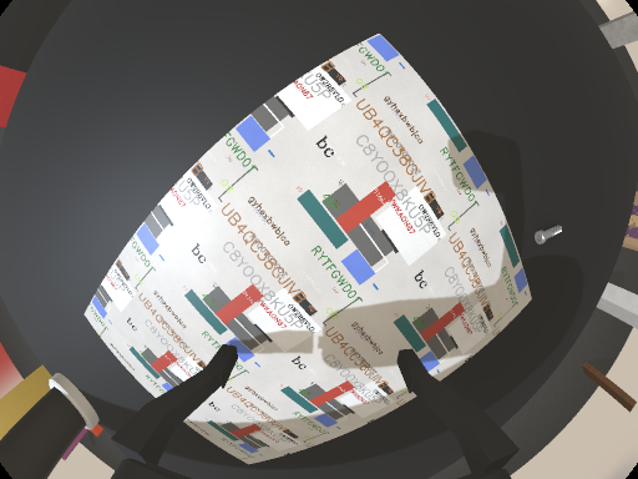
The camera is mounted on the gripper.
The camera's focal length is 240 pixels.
Prompt: Estimate depth: the bolt at (543, 235). (in cm) Digits only.
Response: 11.3

Prompt: The point at (121, 92) from the bolt at (543, 235), distance, in cm? Digits only.
Response: 29.8

Prompt: Say the depth of the point at (527, 326). (in cm) Digits only.
Response: 13.6

Prompt: Less than 20 centimeters between the lens and the point at (238, 75)?
Response: yes

Prompt: Say the depth of the point at (267, 271). (in cm) Digits only.
Response: 12.3

